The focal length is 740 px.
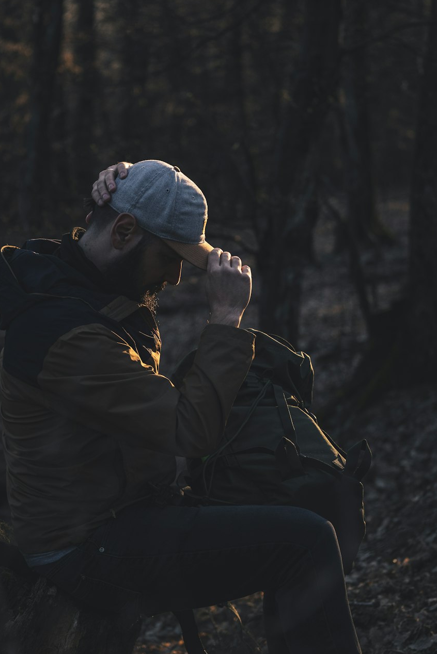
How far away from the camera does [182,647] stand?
187 inches

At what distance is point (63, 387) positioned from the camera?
2.54 m

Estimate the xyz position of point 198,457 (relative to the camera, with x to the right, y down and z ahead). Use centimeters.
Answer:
(-7, 48, 273)

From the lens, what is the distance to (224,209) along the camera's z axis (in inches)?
306

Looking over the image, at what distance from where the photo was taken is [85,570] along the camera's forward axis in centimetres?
275

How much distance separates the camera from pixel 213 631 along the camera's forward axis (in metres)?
4.82

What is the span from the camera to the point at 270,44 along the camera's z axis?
10.7 m

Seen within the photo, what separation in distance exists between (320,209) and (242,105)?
9519 millimetres

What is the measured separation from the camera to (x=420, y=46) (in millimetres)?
9411

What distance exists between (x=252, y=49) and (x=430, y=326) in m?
6.45

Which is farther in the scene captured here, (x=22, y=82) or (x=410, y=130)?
(x=410, y=130)

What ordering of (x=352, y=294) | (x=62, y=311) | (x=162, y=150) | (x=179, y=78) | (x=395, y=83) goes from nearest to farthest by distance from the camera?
(x=62, y=311) → (x=162, y=150) → (x=179, y=78) → (x=352, y=294) → (x=395, y=83)

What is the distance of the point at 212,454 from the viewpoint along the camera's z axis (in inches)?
118

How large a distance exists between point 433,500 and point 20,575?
3.56 m

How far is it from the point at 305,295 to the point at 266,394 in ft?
39.0

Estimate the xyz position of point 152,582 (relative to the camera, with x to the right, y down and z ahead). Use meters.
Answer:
(-0.25, 0.96, 2.77)

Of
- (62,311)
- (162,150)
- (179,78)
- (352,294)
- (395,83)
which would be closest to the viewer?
(62,311)

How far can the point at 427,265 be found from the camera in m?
7.53

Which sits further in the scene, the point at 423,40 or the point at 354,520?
the point at 423,40

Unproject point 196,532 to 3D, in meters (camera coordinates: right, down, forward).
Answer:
(-0.08, 0.77, 2.75)

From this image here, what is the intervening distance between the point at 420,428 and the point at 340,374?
9.06 feet

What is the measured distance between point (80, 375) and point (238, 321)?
64cm
